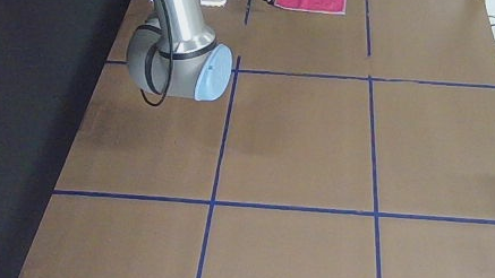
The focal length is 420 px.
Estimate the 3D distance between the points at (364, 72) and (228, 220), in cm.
57.7
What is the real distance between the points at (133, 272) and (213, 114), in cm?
43.2
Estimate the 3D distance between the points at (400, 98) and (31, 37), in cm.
97.9
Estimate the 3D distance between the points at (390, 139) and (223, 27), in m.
0.63
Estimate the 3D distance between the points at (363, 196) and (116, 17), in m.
1.08
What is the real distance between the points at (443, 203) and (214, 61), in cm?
65.7
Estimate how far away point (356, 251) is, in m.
0.96
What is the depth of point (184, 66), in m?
0.80
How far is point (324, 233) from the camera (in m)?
0.98
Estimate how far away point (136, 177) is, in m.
1.06
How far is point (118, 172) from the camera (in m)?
1.07
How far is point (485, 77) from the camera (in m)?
1.24
